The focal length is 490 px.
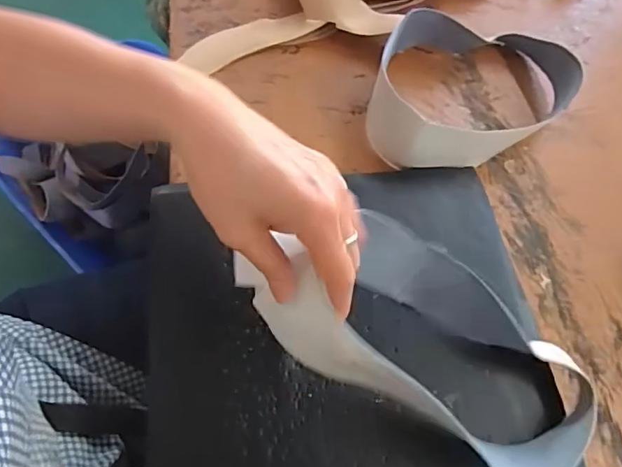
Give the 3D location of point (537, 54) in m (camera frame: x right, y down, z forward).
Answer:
(0.251, -0.201, 0.554)

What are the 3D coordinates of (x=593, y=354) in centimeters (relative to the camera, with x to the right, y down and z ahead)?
(23.9, 10.2, 43.2)

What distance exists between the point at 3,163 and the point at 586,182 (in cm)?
107.2

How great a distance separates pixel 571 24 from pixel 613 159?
0.21 meters

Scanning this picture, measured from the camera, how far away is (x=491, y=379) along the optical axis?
1.308 feet

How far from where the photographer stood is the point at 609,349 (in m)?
0.44

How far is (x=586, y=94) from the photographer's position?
0.56 m

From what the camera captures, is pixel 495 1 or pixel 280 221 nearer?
pixel 280 221

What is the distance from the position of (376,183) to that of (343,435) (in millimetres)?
226

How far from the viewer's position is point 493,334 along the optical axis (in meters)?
0.40

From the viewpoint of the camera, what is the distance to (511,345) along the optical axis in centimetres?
39.7

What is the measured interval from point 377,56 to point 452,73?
0.09 metres

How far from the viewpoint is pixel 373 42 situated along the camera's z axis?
0.56 meters

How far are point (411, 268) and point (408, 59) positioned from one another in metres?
0.28

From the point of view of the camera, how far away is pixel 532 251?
47.2 centimetres

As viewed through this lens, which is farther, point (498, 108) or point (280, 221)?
point (498, 108)

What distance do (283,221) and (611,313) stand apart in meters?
0.35

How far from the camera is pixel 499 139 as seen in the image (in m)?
0.47

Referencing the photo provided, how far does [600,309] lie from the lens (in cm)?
45.3

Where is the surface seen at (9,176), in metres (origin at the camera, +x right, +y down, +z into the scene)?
(-0.653, -0.123, 1.008)

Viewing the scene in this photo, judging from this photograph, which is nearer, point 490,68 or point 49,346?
point 49,346

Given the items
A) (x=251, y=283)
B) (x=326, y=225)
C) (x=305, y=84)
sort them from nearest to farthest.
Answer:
1. (x=326, y=225)
2. (x=251, y=283)
3. (x=305, y=84)

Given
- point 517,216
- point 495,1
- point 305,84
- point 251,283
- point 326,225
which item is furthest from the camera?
point 495,1
